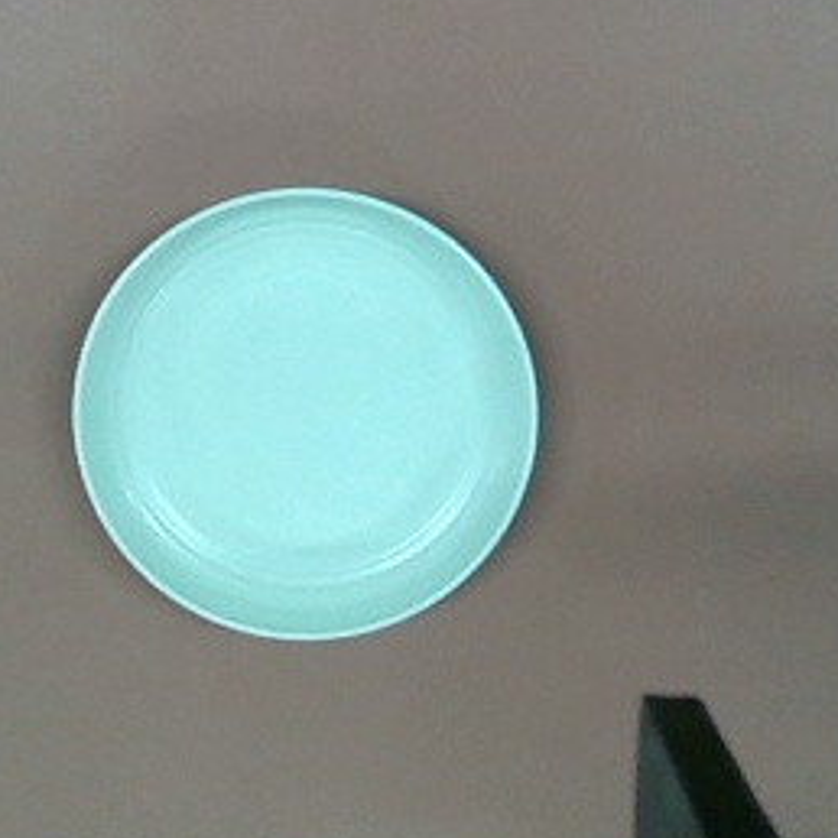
[request] Is the blue plate at 306,371 more than 30 centimetres wide, edge to edge?
[reply] No.
[request] Say the depth of the blue plate at 306,371.
[reply] 55.6 centimetres.
